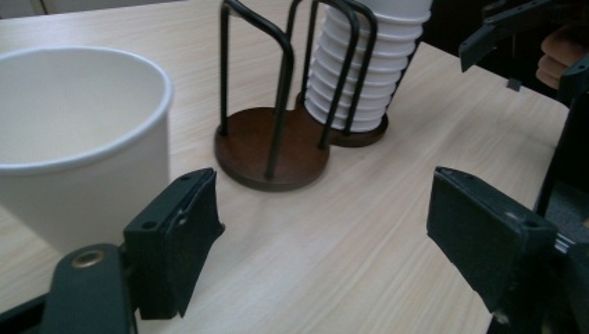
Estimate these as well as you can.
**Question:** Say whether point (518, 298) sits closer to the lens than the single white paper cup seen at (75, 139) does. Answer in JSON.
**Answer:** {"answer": true}

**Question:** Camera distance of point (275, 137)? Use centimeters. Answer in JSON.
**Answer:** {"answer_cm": 21}

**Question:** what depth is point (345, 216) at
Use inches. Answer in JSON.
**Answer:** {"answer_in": 10}

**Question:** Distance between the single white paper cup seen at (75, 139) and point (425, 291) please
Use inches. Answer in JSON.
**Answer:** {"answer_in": 10}

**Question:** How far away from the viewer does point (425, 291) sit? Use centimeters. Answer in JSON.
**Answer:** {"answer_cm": 21}

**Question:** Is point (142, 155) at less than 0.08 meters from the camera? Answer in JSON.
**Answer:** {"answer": false}

